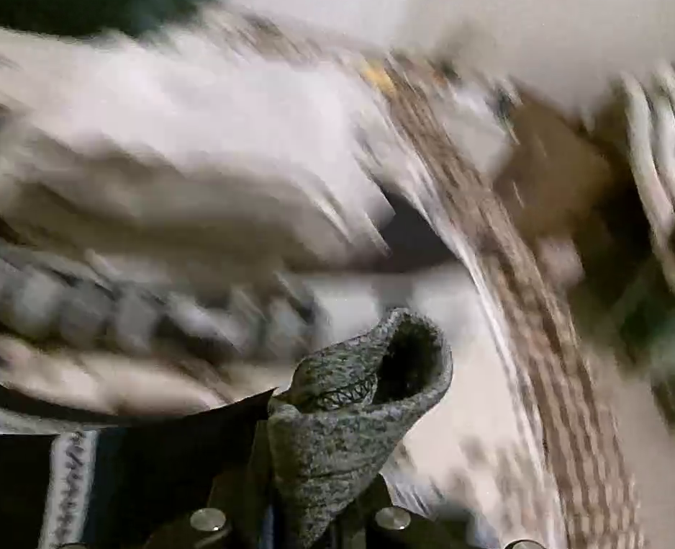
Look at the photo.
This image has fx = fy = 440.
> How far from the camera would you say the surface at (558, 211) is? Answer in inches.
Roughly 67.3 inches from the viewpoint.
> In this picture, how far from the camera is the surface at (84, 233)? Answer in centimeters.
About 28.5 centimeters from the camera.
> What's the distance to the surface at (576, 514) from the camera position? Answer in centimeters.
Roughly 30.5 centimeters from the viewpoint.
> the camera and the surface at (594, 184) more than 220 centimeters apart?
No.
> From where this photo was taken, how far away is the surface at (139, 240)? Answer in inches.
Roughly 11.6 inches.
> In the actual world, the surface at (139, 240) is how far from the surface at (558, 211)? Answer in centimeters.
Roughly 179.2 centimeters.
